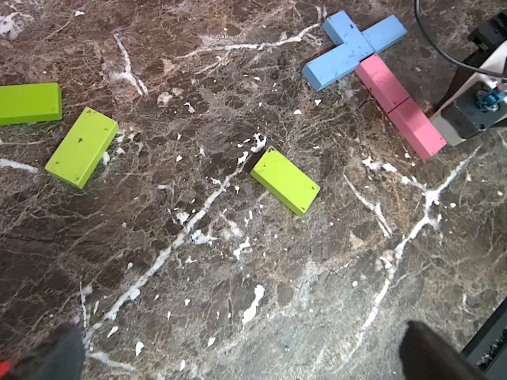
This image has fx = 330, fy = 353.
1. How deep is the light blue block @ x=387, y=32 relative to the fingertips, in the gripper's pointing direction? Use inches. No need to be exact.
14 inches.
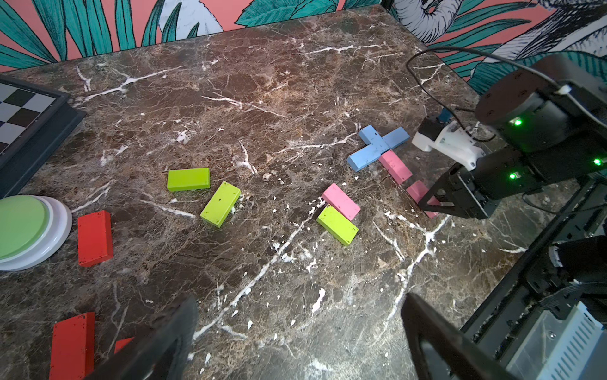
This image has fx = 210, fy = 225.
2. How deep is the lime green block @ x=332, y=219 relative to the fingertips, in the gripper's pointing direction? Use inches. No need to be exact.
8 inches.
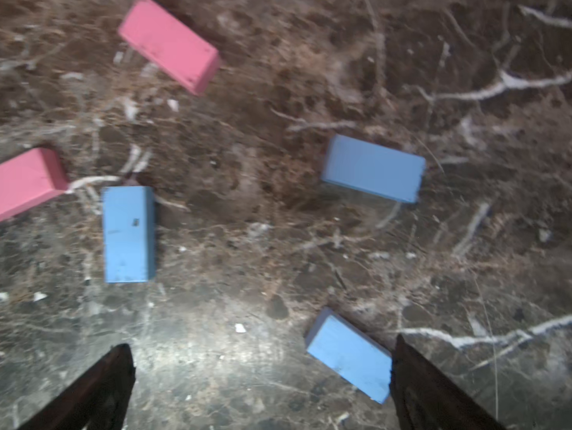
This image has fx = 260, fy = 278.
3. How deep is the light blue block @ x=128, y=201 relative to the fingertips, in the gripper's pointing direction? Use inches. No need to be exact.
4 inches.
